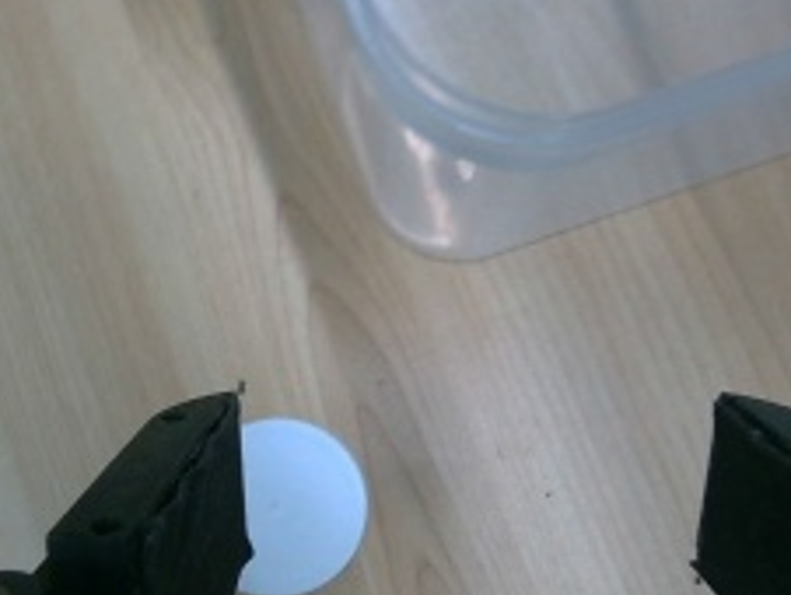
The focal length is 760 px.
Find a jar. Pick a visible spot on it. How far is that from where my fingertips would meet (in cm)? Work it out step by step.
Where the fingertips would meet: pixel (468, 439), depth ≈ 11.2 cm
Jar: pixel (302, 505), depth ≈ 16.9 cm
Ahead = object depth - fingertip depth = 16.9 - 11.2 = 5.7 cm
Right of the fingertips ≈ -3.2 cm
Down from the fingertips ≈ 1.8 cm
Total distance = √(ahead² + right² + down²) = √(5.7² + (-3.2)² + 1.8²) = 6.8 cm
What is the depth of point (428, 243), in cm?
23.1
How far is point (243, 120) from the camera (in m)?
0.231
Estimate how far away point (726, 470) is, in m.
0.093
